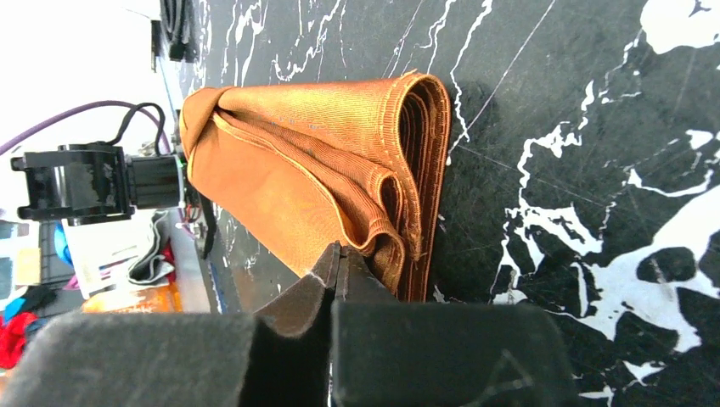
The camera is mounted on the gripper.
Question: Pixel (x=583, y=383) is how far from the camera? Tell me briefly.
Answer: Along the camera's viewing axis, pixel (x=583, y=383) is 3.3 inches out.

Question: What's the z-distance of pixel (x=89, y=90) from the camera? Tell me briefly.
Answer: Looking through the camera, pixel (x=89, y=90) is about 23.4 inches away.

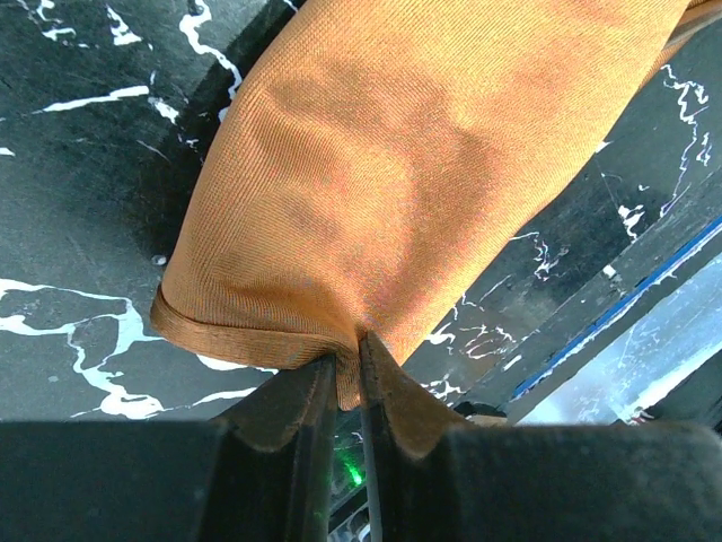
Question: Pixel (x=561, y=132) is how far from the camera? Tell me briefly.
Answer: Along the camera's viewing axis, pixel (x=561, y=132) is 4.5 inches out.

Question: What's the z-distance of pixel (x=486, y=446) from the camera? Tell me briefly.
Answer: Looking through the camera, pixel (x=486, y=446) is about 1.3 inches away.

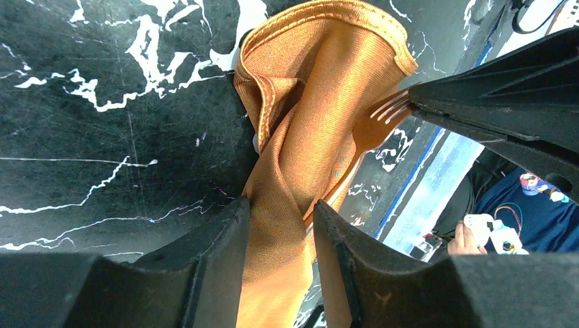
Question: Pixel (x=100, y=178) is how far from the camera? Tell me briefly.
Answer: Along the camera's viewing axis, pixel (x=100, y=178) is 3.7 inches out.

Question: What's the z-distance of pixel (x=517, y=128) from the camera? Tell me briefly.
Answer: Looking through the camera, pixel (x=517, y=128) is about 5.0 inches away.

